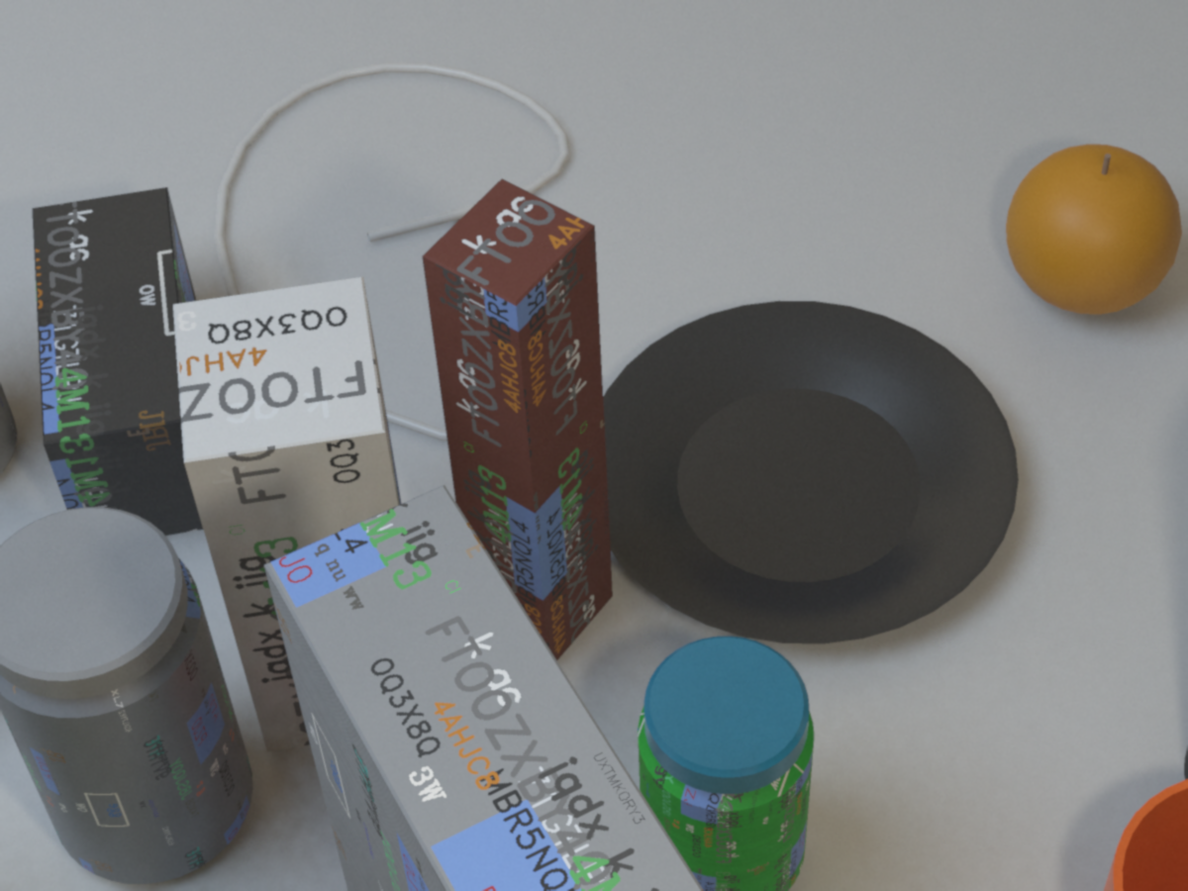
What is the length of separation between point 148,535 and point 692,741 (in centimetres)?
19.7

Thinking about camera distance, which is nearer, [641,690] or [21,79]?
[641,690]

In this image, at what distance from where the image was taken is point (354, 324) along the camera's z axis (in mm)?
773

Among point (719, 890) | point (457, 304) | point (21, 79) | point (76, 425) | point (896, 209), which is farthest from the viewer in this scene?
point (21, 79)

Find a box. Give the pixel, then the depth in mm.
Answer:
(527, 400), 771 mm

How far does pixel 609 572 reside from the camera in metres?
0.909

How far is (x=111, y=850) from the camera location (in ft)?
2.709

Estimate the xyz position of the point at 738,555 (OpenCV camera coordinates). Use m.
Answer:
(0.059, 0.045, 0.930)

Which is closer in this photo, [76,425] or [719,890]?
[719,890]

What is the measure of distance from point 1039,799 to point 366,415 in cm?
30.4

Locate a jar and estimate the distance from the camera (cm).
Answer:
[730, 761], 75.4 cm

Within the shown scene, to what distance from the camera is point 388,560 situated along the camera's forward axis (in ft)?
1.875

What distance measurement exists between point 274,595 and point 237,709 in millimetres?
331

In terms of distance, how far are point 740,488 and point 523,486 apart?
0.164 metres

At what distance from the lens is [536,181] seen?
106.5 cm

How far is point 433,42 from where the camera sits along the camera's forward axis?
113.4cm

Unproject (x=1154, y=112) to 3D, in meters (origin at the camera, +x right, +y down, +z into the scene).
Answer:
(0.268, -0.159, 1.087)

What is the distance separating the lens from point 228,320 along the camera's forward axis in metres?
0.776

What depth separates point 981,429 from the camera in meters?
0.953
